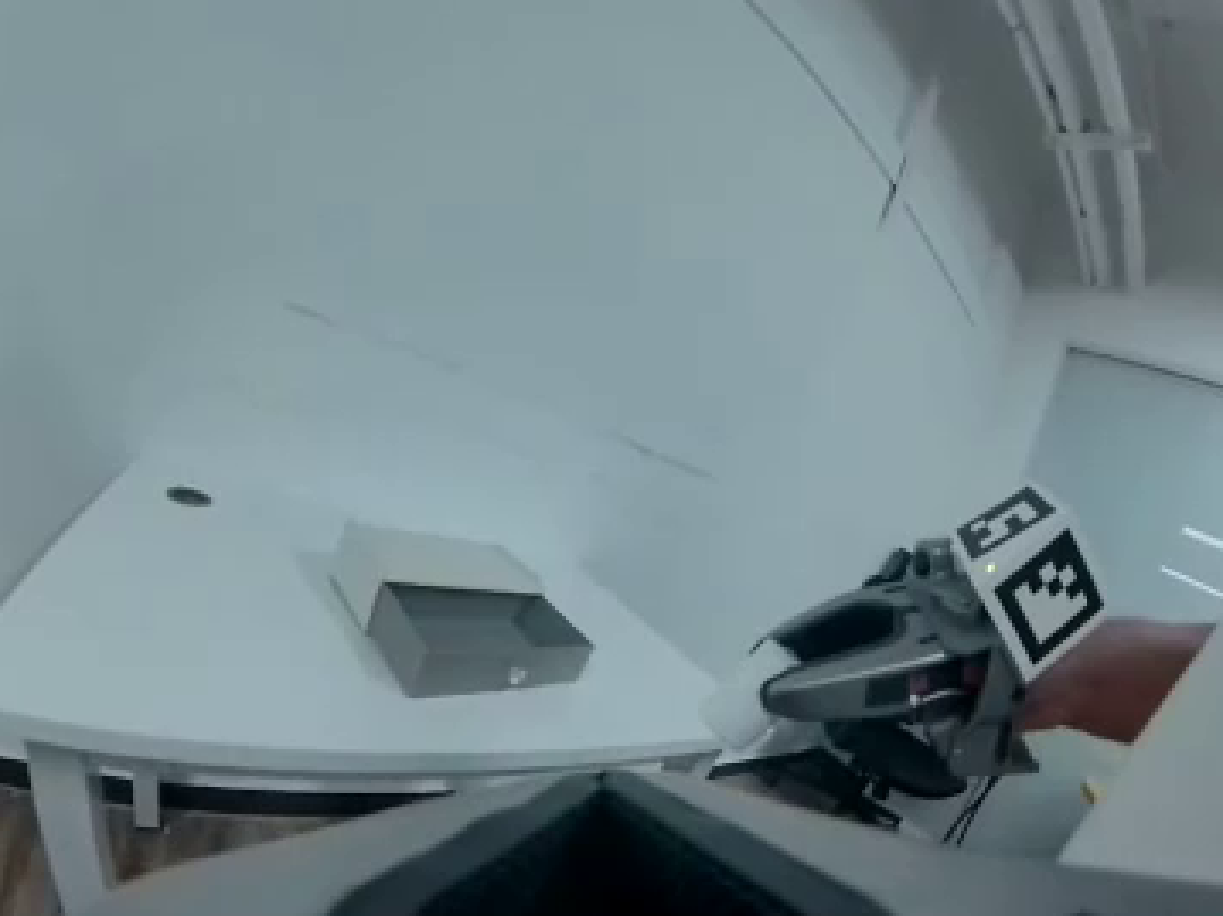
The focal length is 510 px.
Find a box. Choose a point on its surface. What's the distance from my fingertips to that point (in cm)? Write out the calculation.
Where the fingertips would meet: pixel (626, 763), depth: about 11.0 cm
Box: pixel (458, 618), depth: about 62.5 cm
Ahead = object depth - fingertip depth = 62.5 - 11.0 = 51.5 cm
Right of the fingertips: about -17.5 cm
Down from the fingertips: about 5.9 cm
Total distance = sqrt(ahead^2 + right^2 + down^2) = sqrt(51.5^2 + (-17.5)^2 + 5.9^2) = 54.7 cm
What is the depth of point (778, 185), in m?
1.057
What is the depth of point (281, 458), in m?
0.766
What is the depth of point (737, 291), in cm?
110.9
